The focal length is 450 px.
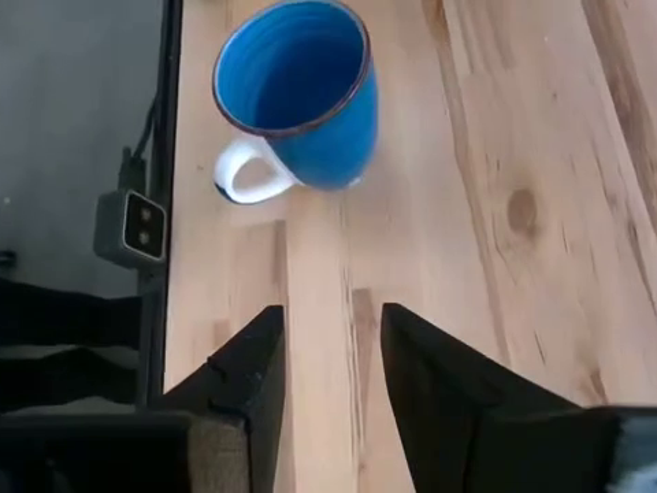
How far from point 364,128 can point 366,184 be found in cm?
6.6

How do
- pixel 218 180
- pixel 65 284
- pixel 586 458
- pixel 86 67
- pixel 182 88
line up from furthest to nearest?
pixel 86 67 → pixel 65 284 → pixel 182 88 → pixel 218 180 → pixel 586 458

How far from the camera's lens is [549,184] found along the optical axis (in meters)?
0.29

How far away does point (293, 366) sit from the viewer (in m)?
0.29

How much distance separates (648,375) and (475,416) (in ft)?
0.79

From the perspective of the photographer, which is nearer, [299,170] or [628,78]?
[299,170]

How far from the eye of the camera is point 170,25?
1.350ft

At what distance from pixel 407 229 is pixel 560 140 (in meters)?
0.11

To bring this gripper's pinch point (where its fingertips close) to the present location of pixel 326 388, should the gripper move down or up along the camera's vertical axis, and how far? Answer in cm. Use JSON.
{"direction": "down", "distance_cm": 7.1}

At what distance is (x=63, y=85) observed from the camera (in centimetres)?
161.5

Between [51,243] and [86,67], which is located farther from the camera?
[86,67]

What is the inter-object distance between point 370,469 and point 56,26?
6.979 ft

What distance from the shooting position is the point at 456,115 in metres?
0.32

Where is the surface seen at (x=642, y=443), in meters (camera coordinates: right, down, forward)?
(0.026, 0.016, 0.038)

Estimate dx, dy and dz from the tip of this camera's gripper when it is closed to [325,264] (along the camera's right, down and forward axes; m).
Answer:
(-0.005, -0.006, 0.196)

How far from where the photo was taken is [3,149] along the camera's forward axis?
1.59 m

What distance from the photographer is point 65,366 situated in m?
1.03

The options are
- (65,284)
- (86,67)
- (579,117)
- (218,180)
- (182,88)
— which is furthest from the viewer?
(86,67)

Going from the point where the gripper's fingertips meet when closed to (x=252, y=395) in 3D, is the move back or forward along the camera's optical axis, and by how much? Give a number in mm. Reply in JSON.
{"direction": "back", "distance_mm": 47}

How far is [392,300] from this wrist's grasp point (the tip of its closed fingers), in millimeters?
184

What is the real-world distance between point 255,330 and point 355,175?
22.6 cm

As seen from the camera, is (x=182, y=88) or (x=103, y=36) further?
(x=103, y=36)

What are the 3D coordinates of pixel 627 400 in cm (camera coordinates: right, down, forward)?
(15.8, 8.2, 24.5)

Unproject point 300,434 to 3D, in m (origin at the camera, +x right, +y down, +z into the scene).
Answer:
(-0.018, 0.118, 0.276)

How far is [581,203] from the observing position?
0.28m

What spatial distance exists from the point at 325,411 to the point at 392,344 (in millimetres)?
201

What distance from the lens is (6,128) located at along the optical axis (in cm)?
162.8
